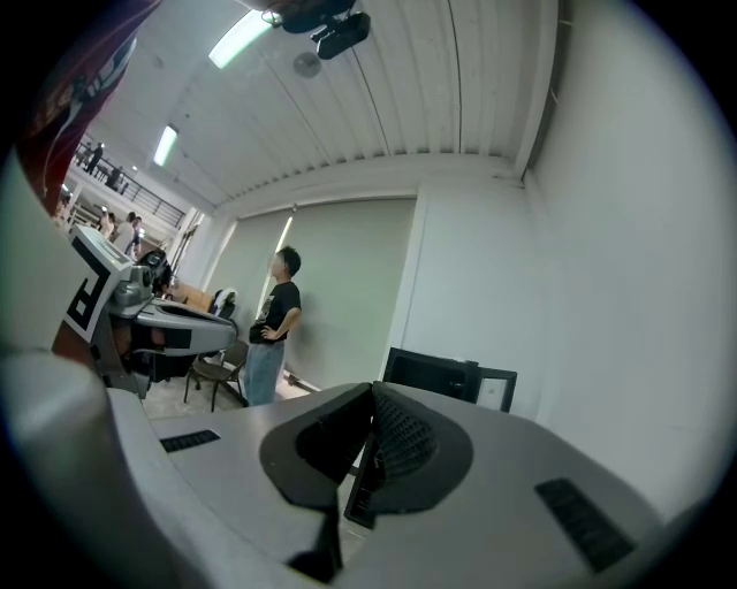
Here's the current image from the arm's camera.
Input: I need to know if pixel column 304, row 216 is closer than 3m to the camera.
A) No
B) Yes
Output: B
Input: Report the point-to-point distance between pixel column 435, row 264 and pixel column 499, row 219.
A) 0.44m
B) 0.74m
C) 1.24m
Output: B
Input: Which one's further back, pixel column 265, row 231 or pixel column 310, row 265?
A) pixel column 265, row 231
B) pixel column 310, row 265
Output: A
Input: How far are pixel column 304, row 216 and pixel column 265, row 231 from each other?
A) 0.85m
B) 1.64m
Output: A
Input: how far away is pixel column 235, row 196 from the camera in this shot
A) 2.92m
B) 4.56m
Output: A
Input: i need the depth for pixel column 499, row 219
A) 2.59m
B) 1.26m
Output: B
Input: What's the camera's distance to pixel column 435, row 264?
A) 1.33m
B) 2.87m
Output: A
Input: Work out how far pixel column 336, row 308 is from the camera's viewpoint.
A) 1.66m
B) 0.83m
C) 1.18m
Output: A
